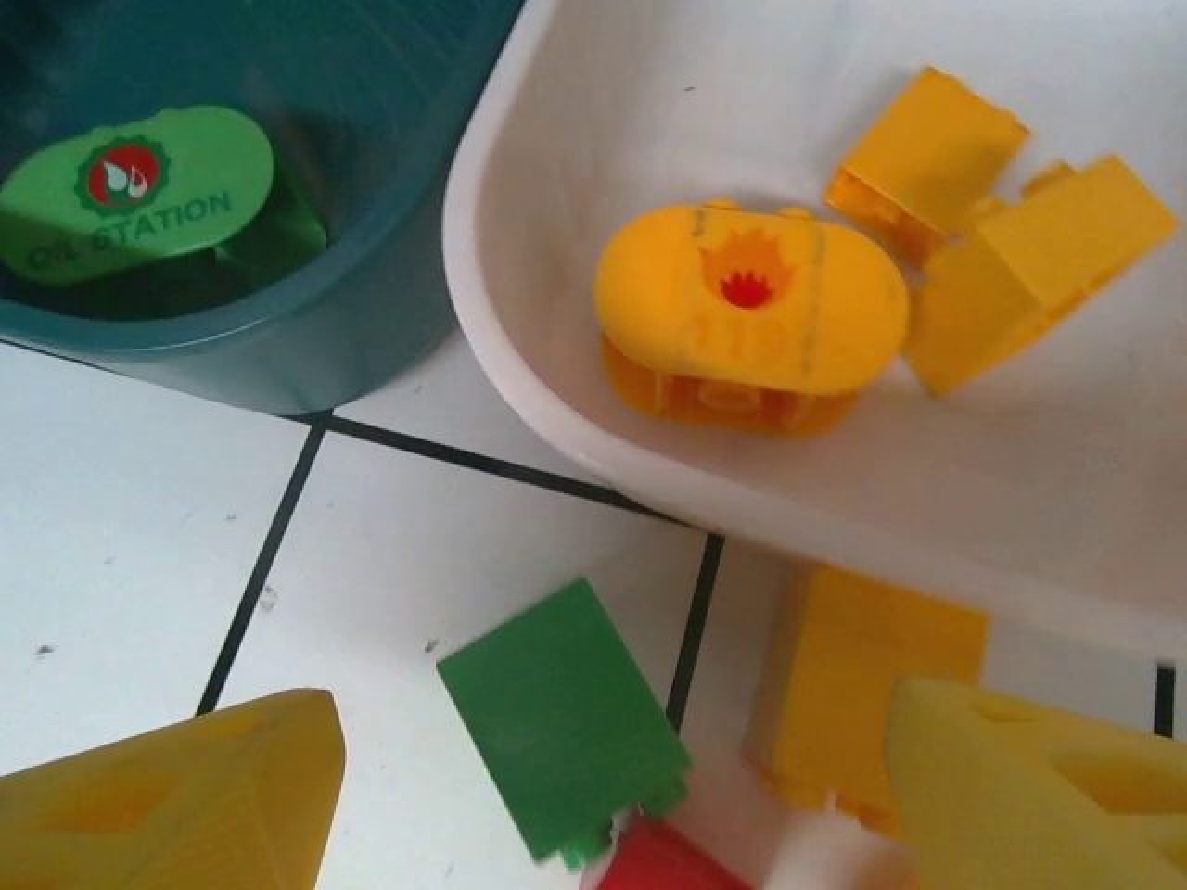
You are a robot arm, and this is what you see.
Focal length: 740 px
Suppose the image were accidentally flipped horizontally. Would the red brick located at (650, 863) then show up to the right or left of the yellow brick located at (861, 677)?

Right.

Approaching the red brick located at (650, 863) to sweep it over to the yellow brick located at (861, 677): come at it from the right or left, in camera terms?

Left.

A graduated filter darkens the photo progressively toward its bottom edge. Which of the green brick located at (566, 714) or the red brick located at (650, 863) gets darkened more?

The red brick.

